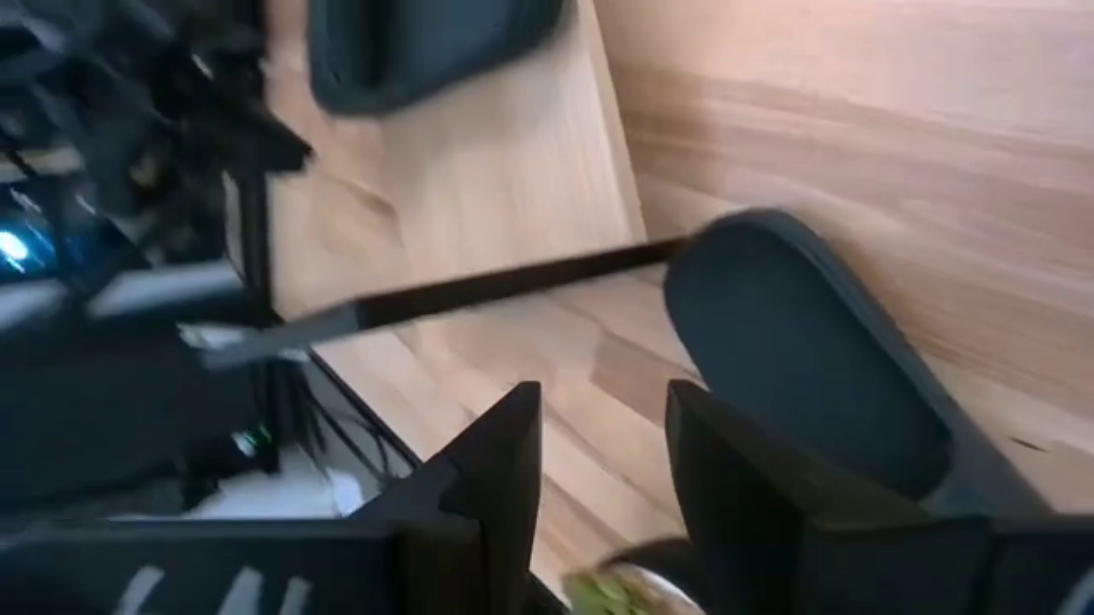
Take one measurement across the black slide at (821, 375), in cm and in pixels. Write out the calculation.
True span ~ 14.1 cm
Edge pixels: (696, 239), (930, 492)
Span in pixels = sqrt((930 - 696)**2 + (492 - 239)**2) = 345 px
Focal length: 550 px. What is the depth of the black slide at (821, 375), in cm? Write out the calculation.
Distance from the camera = focal length * true span / span in pixels = 550 * 14.1 / 345 = 22.5 cm
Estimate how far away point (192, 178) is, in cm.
39.3
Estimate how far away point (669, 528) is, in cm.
33.2
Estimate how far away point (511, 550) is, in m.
0.073
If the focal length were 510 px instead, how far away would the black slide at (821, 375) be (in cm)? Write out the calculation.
Distance from the camera = focal length * true span / span in pixels = 510 * 14.1 / 345 = 20.8 cm
